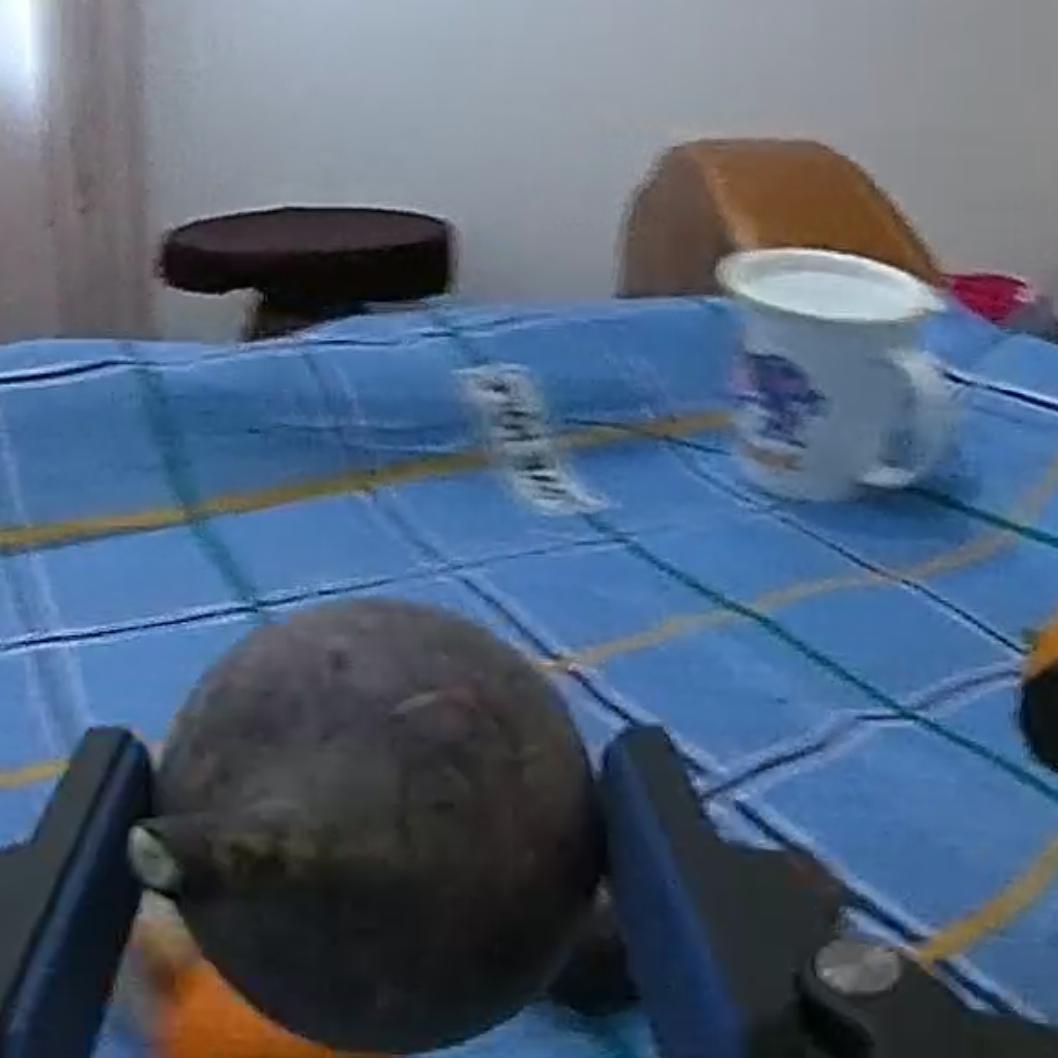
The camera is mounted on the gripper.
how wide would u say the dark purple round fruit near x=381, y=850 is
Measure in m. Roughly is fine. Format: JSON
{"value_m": 0.05}
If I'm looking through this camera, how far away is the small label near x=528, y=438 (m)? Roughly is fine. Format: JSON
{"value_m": 0.51}
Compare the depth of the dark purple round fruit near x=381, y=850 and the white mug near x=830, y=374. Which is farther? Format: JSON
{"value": "white mug"}
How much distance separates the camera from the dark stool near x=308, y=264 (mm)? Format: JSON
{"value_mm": 2117}
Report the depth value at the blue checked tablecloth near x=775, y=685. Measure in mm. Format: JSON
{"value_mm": 334}
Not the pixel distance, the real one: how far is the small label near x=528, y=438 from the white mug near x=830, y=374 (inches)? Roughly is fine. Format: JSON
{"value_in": 6}
